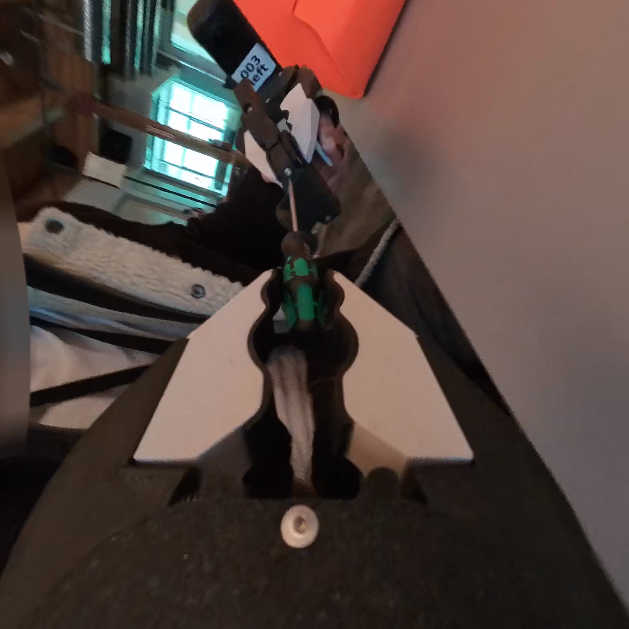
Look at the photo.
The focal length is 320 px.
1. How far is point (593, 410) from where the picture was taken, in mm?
Approximately 160 mm.
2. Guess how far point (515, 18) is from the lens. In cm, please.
About 26 cm from the camera.
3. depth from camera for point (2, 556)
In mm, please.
It's roughly 186 mm from the lens.
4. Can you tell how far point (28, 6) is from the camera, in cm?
Looks like 343 cm.
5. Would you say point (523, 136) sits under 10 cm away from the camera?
no
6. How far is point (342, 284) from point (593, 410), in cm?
About 14 cm.
